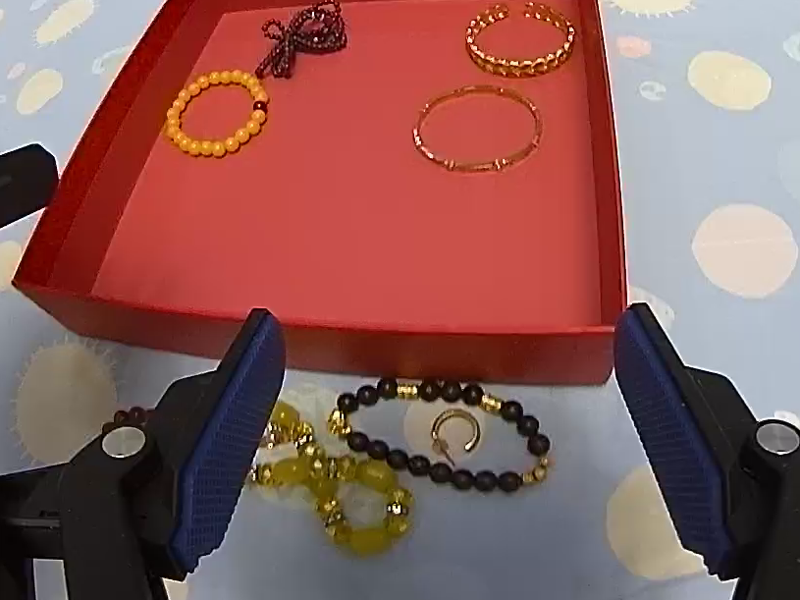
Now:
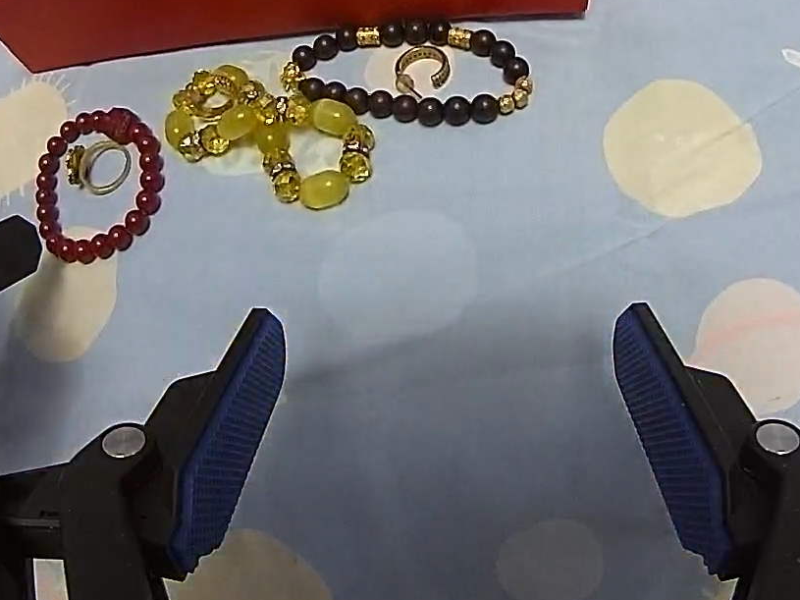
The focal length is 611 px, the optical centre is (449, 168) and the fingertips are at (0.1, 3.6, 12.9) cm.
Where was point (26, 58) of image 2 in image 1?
[68, 323]
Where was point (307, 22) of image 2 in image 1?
[351, 364]
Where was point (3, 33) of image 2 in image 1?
[42, 304]
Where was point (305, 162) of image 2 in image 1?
[352, 506]
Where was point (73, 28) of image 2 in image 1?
[119, 327]
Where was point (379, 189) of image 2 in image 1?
[416, 544]
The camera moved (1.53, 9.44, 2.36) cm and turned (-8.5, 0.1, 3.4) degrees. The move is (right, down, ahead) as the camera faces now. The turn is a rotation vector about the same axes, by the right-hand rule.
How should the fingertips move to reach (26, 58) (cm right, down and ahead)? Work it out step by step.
Match in image 1: (68, 323)
Lens distortion: too large to triangulate
Depth by eye: about 21.6 cm
Right of the camera: about -18.4 cm
Down from the camera: about -4.8 cm
From the fingertips = (right, down, depth) - fingertips = (-18.4, -4.8, 21.6) - (0.1, 3.6, 12.9) = (-18.5, -8.4, 8.7) cm
If I closed now, would that point be between the fingertips? no
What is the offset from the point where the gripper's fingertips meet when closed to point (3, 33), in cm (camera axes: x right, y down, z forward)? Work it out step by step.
Match in image 1: (42, 304)
Lens distortion: too large to triangulate
Depth by eye: about 20.1 cm
Right of the camera: about -18.7 cm
Down from the camera: about -5.6 cm
From the fingertips = (right, down, depth) - fingertips = (-18.7, -5.6, 20.1) - (0.1, 3.6, 12.9) = (-18.8, -9.2, 7.2) cm
If I closed now, would that point be between the fingertips? no
